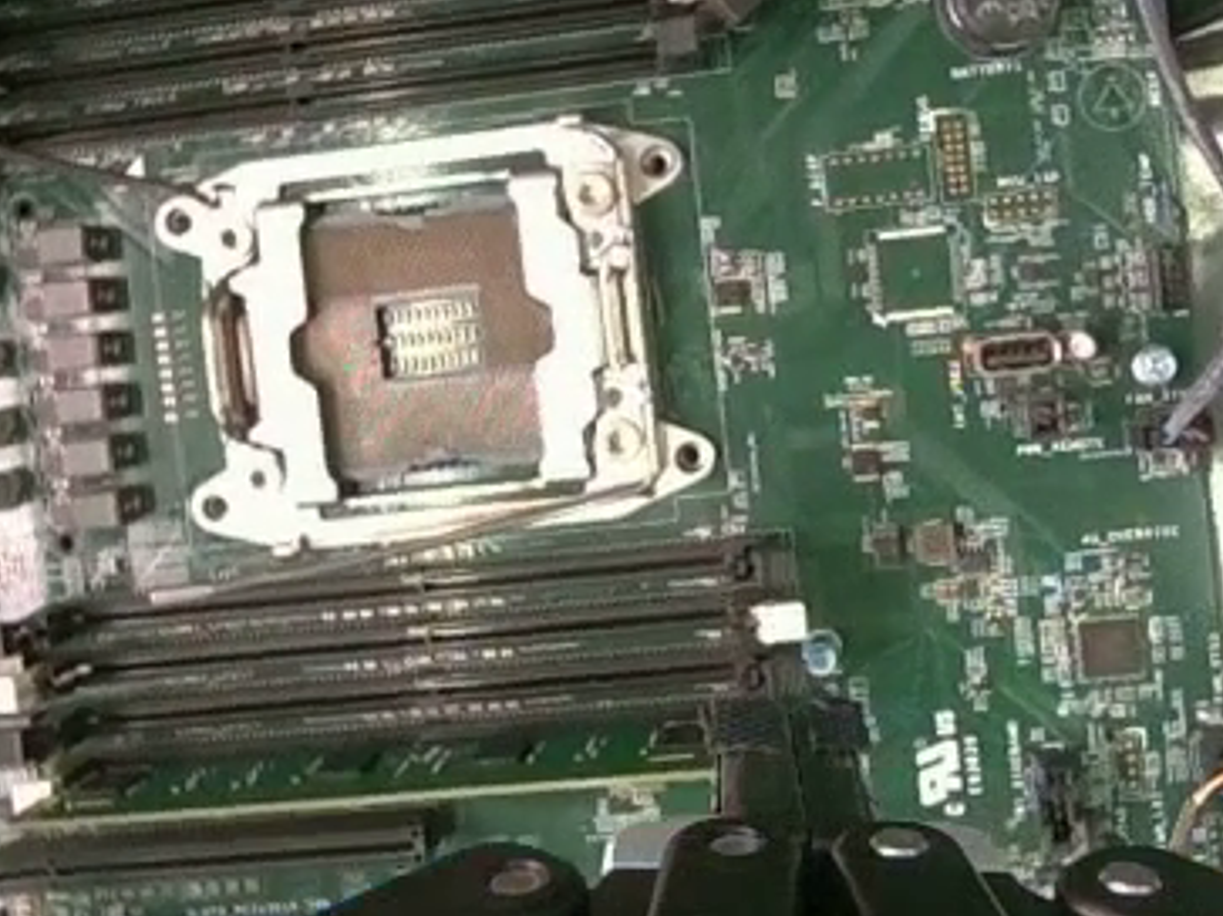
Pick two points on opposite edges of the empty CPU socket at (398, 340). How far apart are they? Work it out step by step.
Physical size ≈ 8.4 cm
Edge pixels: (211, 360), (643, 314)
Apparent size = sqrt((643 - 211)^2 + (360 - 314)^2) = 434 px
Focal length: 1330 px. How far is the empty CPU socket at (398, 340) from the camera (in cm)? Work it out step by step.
Depth = focal length * physical size / apparent size = 1330 * 8.4 / 434 = 25.7 cm
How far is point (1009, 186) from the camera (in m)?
0.248
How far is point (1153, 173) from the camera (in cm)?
24.6
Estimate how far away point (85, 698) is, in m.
0.261
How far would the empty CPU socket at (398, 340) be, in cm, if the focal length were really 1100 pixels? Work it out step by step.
Depth = focal length * physical size / apparent size = 1100 * 8.4 / 434 = 21.3 cm
